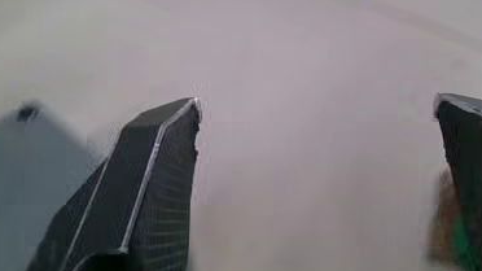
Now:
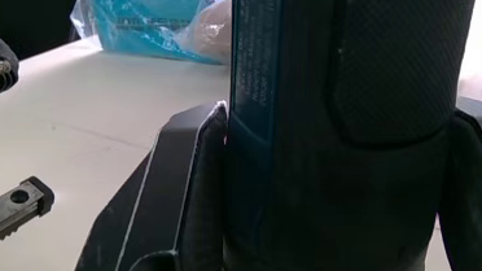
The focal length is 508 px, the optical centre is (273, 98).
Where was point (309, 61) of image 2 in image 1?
moved
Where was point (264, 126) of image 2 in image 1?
moved
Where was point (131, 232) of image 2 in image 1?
on the gripper
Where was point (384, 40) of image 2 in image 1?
moved
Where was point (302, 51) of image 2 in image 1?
moved
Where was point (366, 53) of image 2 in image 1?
moved
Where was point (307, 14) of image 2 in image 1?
moved
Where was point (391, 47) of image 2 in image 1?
moved
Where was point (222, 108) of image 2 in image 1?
on the gripper
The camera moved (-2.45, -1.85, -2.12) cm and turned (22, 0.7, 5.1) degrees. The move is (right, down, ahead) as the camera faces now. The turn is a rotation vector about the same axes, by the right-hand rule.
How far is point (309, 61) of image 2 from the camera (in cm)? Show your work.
Match in image 1: it moved, so can't triangulate
Estimated depth ≈ 6.6 cm
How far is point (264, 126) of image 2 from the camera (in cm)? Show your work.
Match in image 1: it moved, so can't triangulate
Estimated depth ≈ 7.3 cm
